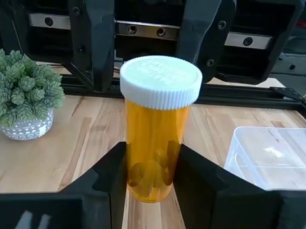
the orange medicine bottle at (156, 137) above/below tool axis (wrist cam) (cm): up 2.1
